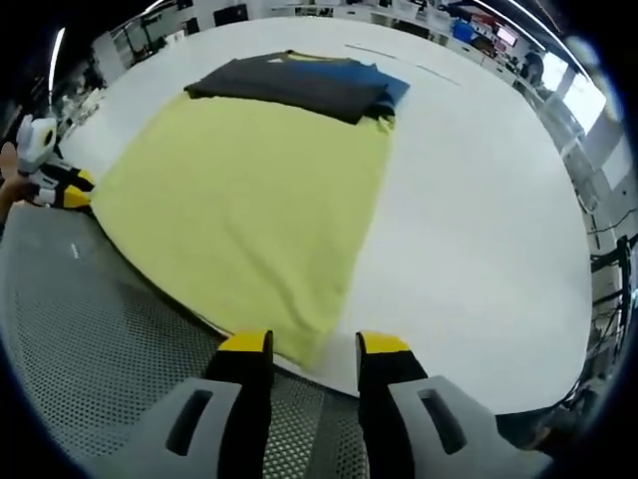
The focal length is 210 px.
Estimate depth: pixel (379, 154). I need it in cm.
Roughly 18.1 cm.
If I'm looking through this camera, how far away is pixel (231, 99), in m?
Roughly 0.227 m.
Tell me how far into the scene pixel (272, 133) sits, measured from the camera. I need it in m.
Roughly 0.193 m.
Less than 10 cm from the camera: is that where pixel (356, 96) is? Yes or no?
No.
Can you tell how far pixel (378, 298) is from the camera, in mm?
Roughly 134 mm.
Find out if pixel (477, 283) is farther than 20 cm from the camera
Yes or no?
No.
